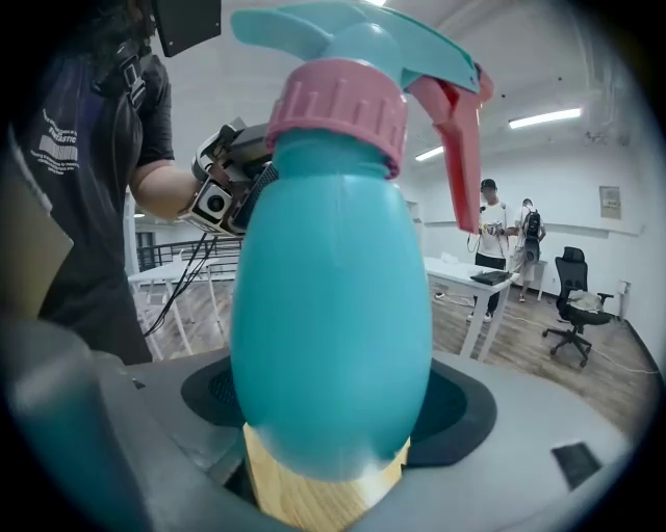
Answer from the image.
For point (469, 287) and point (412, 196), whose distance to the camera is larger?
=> point (412, 196)
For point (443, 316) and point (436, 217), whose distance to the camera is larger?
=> point (436, 217)
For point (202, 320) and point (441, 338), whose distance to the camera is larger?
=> point (202, 320)
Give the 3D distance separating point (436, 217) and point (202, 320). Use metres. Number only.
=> 6.76
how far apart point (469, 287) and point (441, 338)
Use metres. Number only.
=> 1.13
